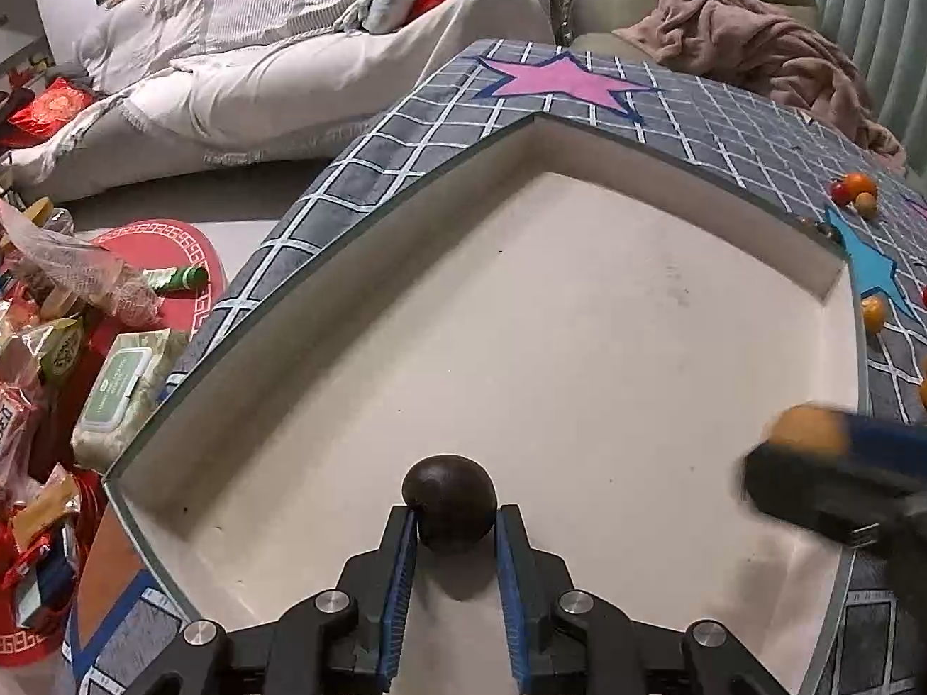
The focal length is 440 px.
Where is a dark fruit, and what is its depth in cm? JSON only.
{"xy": [452, 499], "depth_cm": 11.2}
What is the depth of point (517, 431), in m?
0.146
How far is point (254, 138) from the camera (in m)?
0.951
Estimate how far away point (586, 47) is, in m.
0.622
